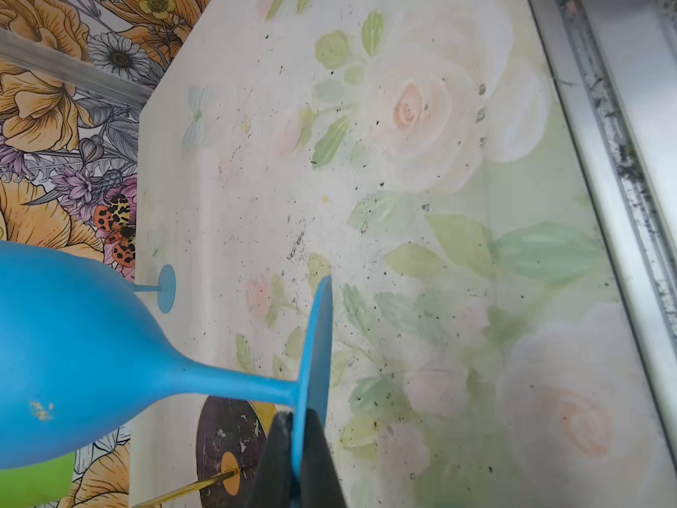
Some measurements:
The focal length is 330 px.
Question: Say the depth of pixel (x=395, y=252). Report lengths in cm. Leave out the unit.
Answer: 24.8

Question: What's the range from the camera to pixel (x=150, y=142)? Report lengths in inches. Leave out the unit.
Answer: 24.8

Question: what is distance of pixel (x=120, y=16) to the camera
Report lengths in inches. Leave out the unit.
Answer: 22.2

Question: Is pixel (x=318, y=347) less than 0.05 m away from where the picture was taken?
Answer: no

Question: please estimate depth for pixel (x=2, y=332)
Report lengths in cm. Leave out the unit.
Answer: 7.9

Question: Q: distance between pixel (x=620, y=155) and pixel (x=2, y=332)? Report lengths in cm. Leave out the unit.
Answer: 25.4

